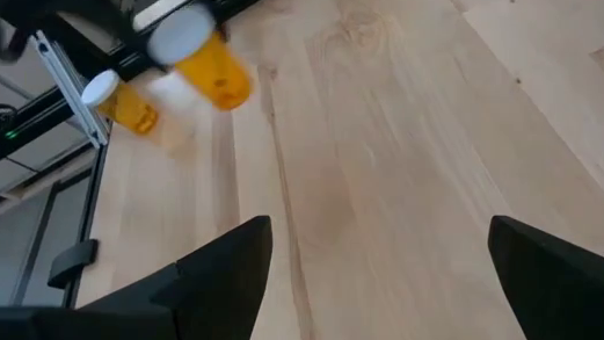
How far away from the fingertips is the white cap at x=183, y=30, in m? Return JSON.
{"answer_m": 0.217}
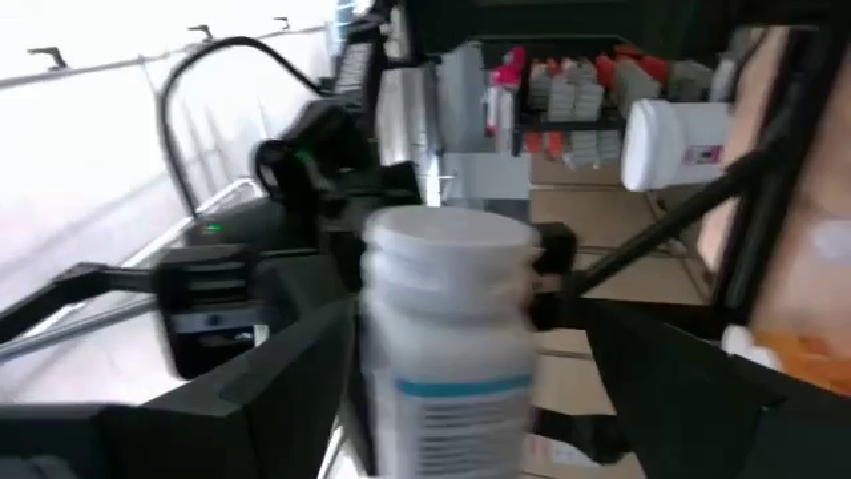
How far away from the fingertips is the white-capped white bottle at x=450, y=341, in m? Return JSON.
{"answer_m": 0.010}
